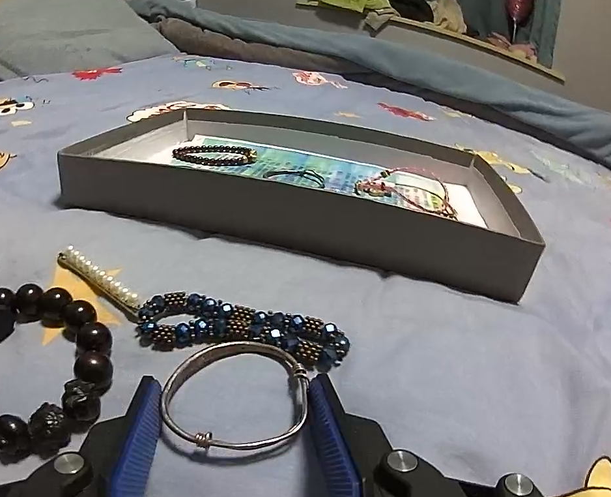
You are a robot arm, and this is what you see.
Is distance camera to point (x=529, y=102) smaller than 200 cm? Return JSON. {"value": true}
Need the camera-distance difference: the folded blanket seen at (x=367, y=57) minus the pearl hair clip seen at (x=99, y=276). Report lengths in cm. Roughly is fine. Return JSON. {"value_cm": 97}
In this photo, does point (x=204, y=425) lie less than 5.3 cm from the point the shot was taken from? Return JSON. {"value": false}
